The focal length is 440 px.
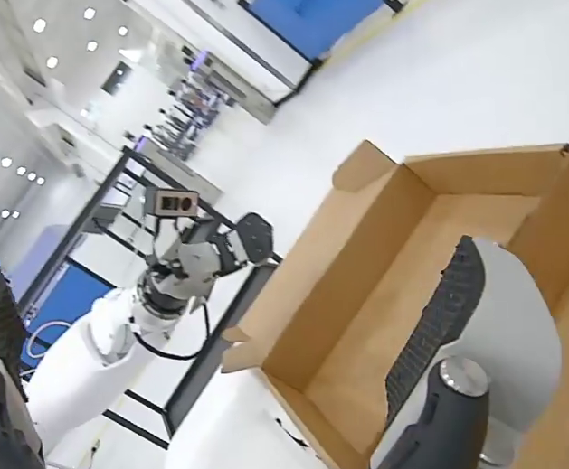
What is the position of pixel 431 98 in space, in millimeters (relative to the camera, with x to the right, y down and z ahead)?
(753, -706, 2417)

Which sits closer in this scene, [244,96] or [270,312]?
[270,312]

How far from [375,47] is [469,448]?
4.14 metres

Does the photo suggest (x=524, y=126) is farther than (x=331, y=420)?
Yes

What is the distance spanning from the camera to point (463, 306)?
0.310 feet

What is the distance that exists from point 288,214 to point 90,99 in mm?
4083

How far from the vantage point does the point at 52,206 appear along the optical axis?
575.5 cm

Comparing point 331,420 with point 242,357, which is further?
point 242,357

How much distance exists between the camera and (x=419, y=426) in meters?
0.08

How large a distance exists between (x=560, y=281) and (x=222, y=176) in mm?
4881

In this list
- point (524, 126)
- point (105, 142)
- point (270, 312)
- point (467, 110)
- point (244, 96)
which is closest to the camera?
point (270, 312)

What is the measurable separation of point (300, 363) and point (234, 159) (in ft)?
15.72

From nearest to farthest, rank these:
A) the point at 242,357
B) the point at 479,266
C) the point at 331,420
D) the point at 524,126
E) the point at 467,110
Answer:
1. the point at 479,266
2. the point at 331,420
3. the point at 242,357
4. the point at 524,126
5. the point at 467,110

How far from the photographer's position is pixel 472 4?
2.68 m

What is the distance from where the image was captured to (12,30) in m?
4.88

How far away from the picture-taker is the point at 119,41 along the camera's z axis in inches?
223.69

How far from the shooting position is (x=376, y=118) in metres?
2.87

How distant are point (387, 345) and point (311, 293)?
10.8 centimetres

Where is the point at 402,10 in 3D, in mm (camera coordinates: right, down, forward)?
(955, -1868, 3788)

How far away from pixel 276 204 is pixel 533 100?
6.807 feet

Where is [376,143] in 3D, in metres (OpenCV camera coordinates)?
(0.506, -0.519, 2.646)

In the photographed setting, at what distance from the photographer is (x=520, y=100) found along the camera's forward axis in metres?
1.79

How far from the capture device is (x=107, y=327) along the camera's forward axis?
539mm
